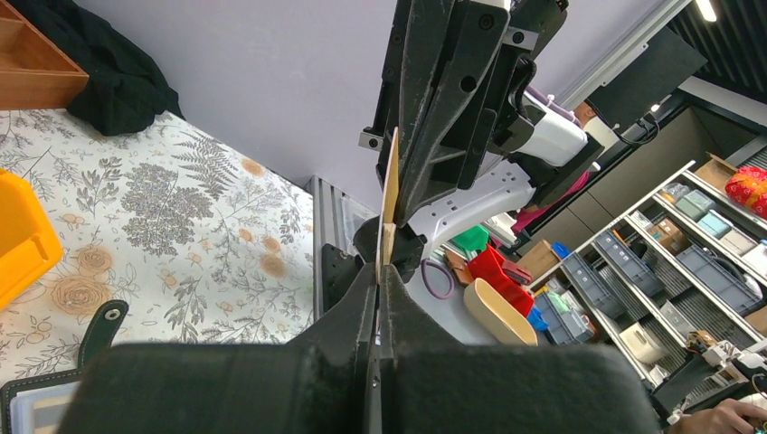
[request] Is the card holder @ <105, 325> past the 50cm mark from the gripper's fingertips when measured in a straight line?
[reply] no
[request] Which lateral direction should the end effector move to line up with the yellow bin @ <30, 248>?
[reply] left
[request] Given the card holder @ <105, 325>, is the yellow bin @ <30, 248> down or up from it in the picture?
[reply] up
